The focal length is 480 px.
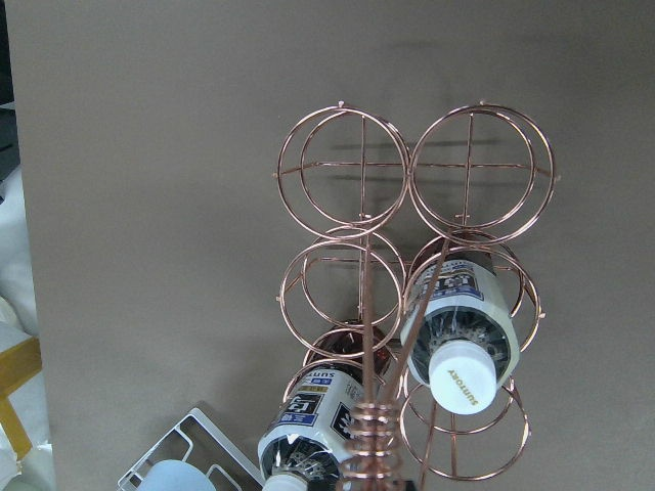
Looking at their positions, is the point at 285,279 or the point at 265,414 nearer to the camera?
the point at 285,279

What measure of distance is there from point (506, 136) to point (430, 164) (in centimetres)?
6.7

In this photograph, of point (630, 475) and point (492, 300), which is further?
point (630, 475)

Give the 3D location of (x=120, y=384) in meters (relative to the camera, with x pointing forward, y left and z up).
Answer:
(0.510, 0.223, -0.146)

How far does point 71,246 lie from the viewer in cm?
49.0

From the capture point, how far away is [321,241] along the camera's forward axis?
444 millimetres

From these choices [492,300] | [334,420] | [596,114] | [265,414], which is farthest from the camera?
[265,414]

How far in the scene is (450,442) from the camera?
463mm

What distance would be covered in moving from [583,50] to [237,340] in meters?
0.403

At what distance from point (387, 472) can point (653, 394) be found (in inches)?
14.65

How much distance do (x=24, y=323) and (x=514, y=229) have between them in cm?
59.3

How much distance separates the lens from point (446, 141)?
0.416 m

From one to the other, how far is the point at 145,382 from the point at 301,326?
0.183 metres

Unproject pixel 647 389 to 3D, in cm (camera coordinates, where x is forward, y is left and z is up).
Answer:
(42.4, -28.6, -12.6)

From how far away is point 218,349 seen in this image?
0.485m

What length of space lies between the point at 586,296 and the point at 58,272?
0.516 metres

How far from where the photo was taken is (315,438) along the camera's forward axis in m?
0.290

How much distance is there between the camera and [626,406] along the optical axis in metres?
0.429

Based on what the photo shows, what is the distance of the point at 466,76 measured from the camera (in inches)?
15.92

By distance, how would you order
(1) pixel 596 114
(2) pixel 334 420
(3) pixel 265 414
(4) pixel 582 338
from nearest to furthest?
(2) pixel 334 420 → (1) pixel 596 114 → (4) pixel 582 338 → (3) pixel 265 414

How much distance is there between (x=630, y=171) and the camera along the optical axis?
1.301ft

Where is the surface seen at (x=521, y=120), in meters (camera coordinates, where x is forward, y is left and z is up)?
(0.403, -0.164, 0.109)
